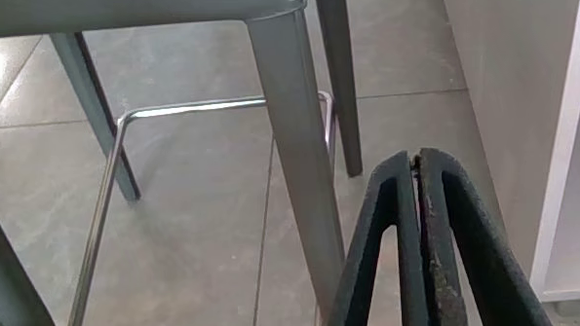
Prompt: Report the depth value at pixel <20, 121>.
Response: Depth: 1365mm.

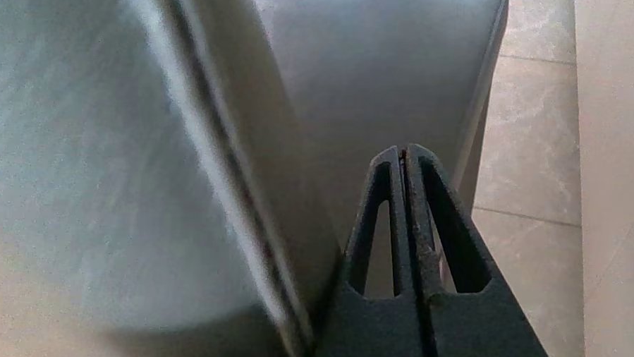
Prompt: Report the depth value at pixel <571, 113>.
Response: Depth: 1077mm.

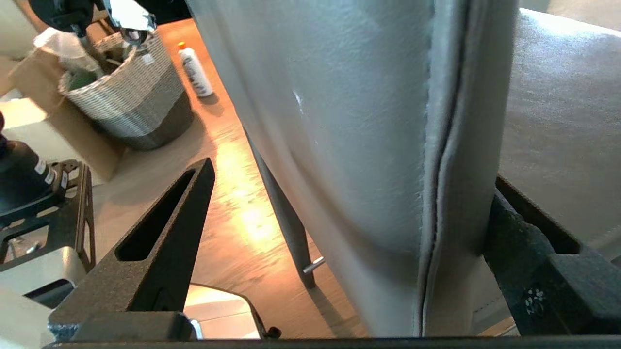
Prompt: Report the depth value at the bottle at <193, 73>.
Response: Depth: 1474mm.

